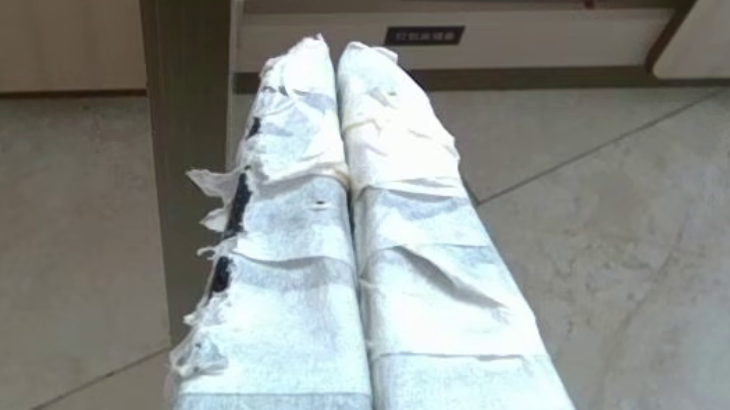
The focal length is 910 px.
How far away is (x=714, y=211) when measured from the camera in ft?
2.903

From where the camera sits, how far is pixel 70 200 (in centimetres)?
78.0

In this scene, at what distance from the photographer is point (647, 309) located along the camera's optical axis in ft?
2.701

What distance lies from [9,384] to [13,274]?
9.5cm

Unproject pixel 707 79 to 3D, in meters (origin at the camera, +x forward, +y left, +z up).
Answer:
(0.965, -0.348, 0.131)

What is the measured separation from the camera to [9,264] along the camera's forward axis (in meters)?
0.744

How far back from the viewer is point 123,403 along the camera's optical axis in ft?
2.313

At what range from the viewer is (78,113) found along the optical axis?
0.824 m

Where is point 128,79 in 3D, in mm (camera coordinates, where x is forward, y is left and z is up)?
(792, 217, 113)

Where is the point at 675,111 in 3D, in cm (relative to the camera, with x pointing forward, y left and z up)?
(94.1, -30.7, 9.5)

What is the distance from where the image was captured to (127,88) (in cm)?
80.2

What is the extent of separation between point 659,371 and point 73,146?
549 millimetres

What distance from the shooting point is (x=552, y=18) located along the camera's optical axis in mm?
827

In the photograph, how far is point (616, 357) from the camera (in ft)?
2.614
